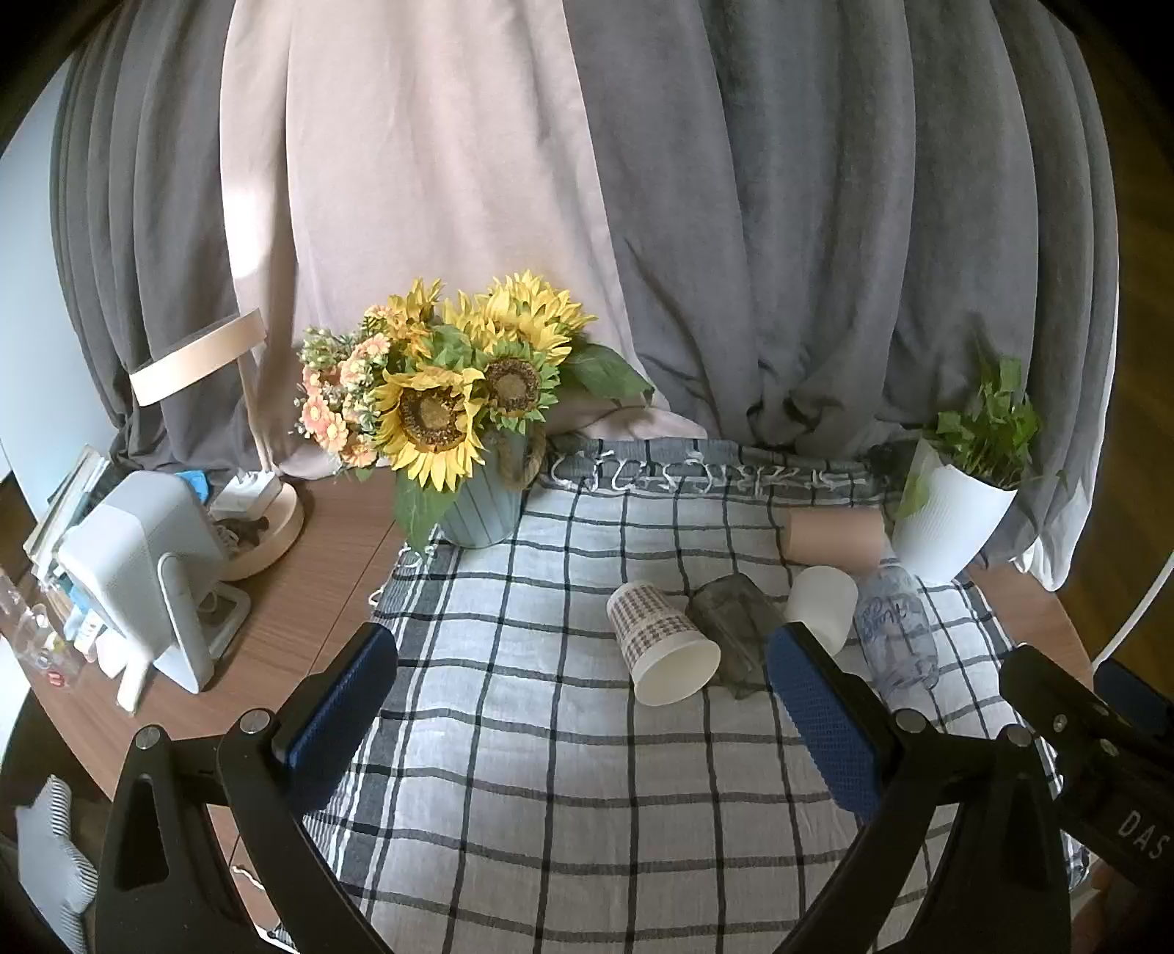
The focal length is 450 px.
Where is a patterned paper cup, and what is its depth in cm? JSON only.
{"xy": [660, 646], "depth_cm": 30.7}
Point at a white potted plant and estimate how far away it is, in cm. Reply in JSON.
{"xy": [954, 514], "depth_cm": 35.1}
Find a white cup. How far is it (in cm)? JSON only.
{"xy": [821, 599], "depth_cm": 34.1}
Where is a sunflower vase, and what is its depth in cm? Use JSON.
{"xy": [478, 505], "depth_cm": 44.0}
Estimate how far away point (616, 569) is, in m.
0.46
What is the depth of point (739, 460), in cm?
56.8
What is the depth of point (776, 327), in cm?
45.3
